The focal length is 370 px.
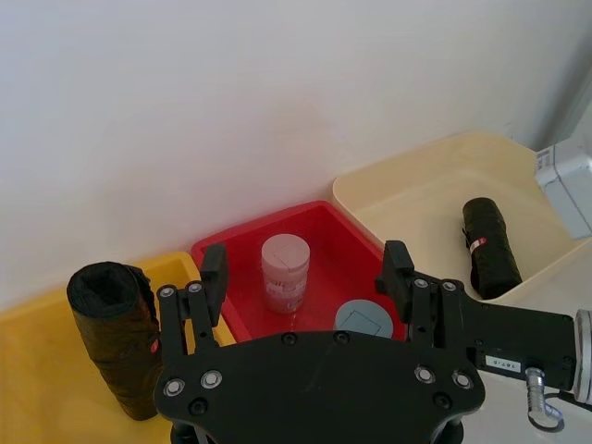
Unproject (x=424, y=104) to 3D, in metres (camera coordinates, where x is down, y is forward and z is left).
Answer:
(-0.170, 0.523, -0.186)

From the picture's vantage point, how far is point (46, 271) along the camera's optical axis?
0.32 m

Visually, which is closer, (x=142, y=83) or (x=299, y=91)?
(x=142, y=83)

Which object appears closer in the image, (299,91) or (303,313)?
(299,91)

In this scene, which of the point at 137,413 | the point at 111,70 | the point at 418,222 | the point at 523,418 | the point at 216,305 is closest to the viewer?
the point at 216,305

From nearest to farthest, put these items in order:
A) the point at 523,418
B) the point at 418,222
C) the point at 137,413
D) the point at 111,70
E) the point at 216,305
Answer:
the point at 216,305 < the point at 111,70 < the point at 137,413 < the point at 523,418 < the point at 418,222

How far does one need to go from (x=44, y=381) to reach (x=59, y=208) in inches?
6.77

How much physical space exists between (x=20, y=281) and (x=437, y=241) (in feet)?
1.66

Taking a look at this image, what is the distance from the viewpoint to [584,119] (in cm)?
75.4

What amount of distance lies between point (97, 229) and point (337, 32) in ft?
0.99

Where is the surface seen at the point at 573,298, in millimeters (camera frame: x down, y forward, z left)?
(97, 466, -360)

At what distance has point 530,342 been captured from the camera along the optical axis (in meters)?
0.22

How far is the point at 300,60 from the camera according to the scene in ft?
1.19

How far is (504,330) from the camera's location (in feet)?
0.75

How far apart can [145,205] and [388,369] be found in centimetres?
30.4

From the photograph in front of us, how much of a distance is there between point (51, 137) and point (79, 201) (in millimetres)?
60

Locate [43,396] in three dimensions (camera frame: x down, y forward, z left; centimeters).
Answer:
(15.9, 33.1, 23.2)

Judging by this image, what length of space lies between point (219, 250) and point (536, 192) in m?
0.60

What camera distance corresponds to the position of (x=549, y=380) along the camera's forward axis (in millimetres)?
216

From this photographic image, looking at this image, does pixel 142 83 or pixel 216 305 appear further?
pixel 142 83

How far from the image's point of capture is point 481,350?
0.22m

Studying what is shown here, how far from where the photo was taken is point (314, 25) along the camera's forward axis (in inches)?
13.77

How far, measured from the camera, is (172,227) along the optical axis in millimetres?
384
